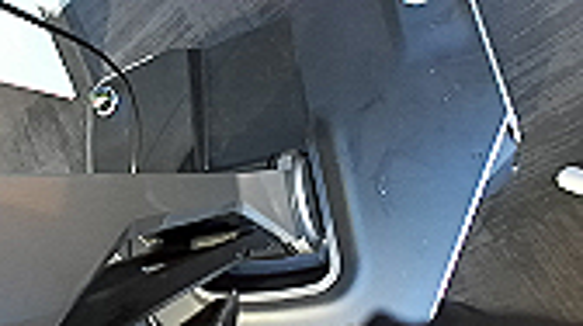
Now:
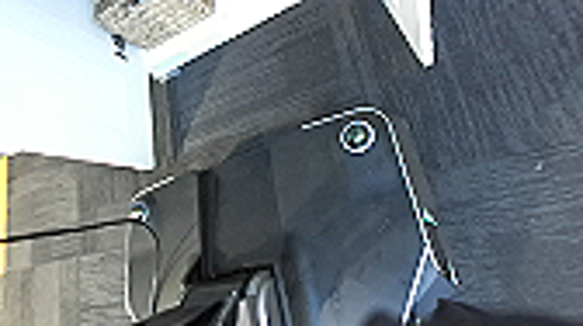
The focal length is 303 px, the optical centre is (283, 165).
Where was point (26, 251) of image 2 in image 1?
out of view
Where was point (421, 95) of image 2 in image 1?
out of view
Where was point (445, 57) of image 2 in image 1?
out of view
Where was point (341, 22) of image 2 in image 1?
out of view
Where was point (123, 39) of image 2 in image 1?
out of view
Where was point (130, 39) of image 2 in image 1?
out of view
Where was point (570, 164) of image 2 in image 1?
out of view
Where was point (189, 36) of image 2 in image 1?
out of view
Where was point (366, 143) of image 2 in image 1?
out of view
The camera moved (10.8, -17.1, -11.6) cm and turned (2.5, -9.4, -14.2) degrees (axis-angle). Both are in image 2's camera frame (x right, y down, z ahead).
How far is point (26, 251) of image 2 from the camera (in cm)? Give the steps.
Match in image 1: out of view, so can't triangulate
Depth by eye ~ 138.1 cm
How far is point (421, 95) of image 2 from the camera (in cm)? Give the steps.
Match in image 1: out of view, so can't triangulate
Depth by eye ~ 73.8 cm
